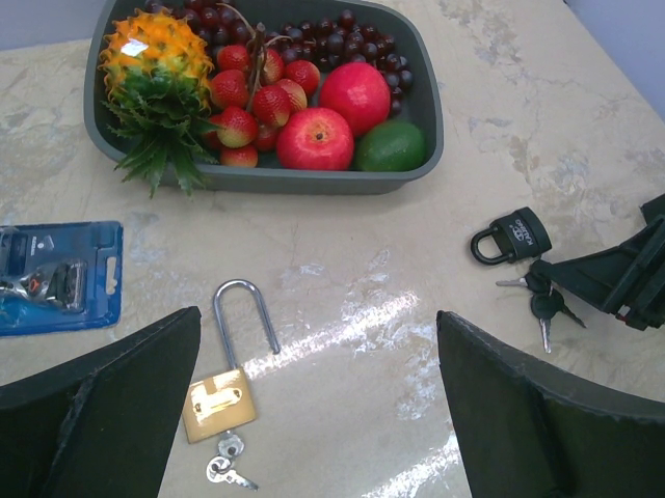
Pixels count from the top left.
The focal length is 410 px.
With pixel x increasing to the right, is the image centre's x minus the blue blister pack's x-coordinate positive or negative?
positive
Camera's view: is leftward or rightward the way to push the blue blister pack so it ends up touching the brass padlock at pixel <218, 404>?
rightward
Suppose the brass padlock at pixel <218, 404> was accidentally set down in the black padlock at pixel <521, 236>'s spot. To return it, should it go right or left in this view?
left
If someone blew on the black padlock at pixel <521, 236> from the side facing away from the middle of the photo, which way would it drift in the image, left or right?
left
